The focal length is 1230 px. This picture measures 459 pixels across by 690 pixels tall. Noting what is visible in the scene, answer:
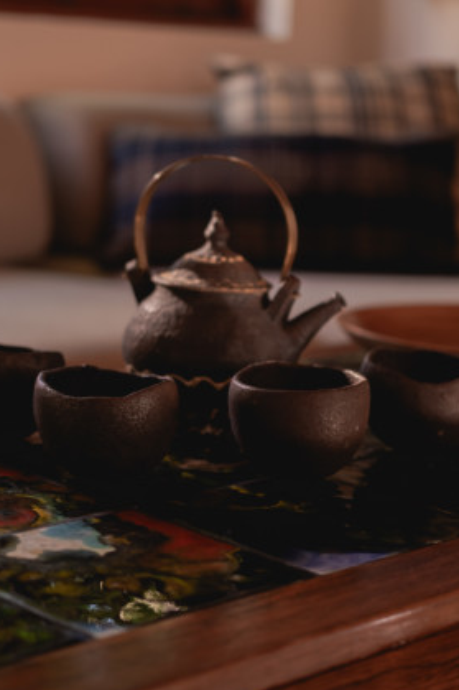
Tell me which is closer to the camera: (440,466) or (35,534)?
(35,534)

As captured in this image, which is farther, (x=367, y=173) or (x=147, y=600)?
(x=367, y=173)

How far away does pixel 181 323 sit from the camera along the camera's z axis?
1.08 m

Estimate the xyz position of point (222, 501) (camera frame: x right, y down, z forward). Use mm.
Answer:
(-5, 118, 930)

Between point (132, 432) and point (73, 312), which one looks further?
point (73, 312)

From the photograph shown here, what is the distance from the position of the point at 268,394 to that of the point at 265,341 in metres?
0.15

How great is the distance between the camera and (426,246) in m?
2.41

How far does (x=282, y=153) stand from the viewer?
7.80 ft

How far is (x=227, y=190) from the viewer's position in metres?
2.29

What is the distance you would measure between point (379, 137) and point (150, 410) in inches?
67.2

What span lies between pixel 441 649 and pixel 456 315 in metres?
0.87

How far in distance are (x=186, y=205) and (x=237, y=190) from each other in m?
0.10

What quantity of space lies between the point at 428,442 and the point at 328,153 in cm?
141

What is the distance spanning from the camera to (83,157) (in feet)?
8.13

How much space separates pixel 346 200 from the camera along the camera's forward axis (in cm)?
236

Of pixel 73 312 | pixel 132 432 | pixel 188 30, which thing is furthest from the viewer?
pixel 188 30

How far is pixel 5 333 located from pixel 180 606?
1.05 meters

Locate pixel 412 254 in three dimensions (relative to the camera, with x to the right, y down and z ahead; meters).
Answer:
(0.36, -0.18, 2.40)

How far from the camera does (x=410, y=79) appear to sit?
9.02ft

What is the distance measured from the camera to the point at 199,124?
2637 mm

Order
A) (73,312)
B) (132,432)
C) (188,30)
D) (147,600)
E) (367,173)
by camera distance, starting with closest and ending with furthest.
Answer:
(147,600) → (132,432) → (73,312) → (367,173) → (188,30)

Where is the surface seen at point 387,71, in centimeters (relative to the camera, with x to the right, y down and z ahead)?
(36, -62, 277)

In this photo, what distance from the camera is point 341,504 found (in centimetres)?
93
